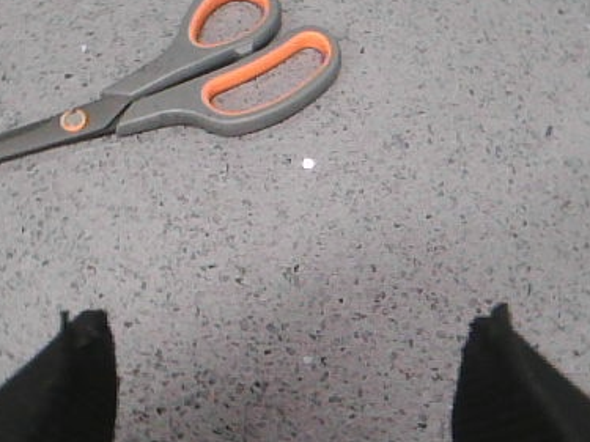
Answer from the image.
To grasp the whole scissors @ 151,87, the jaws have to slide left.
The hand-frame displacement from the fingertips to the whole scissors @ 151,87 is 0.057 m to the left, 0.021 m down and 0.227 m forward.
